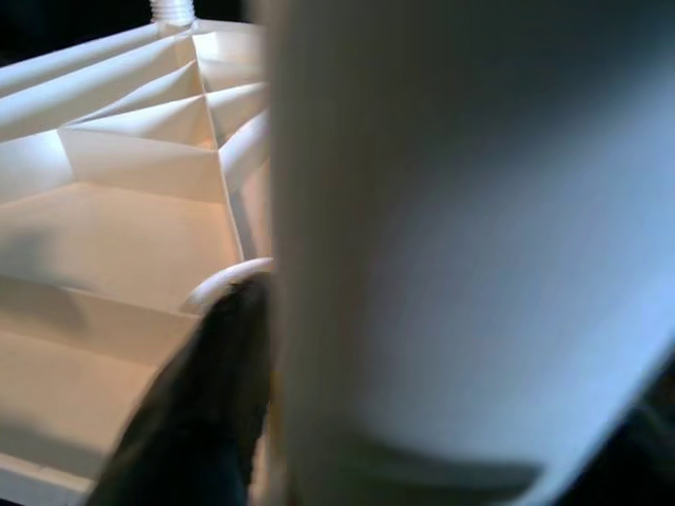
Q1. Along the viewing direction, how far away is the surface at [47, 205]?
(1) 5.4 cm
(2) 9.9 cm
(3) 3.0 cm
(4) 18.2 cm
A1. 4

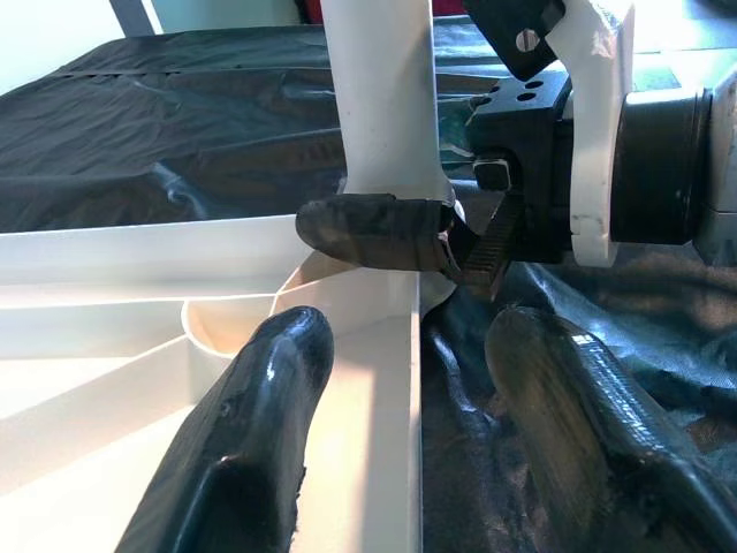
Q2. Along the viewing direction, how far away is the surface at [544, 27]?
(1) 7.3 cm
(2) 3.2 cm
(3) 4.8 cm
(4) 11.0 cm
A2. 4

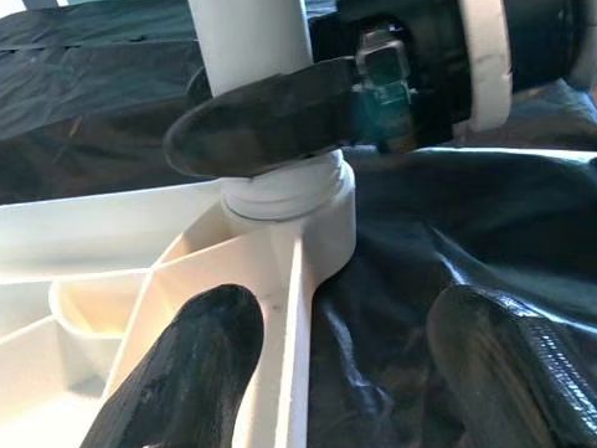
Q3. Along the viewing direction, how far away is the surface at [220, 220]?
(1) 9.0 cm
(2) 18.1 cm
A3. 2

